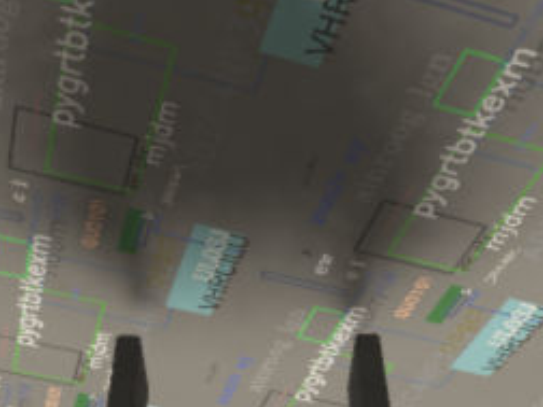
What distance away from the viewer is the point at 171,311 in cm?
13.6

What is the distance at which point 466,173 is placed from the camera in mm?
113

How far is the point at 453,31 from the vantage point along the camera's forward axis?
97 millimetres

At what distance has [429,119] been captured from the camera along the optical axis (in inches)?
4.21

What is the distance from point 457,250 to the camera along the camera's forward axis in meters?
0.12

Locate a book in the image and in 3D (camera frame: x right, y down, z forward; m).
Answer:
(261, 121), at (-0.001, -0.011, 0.108)
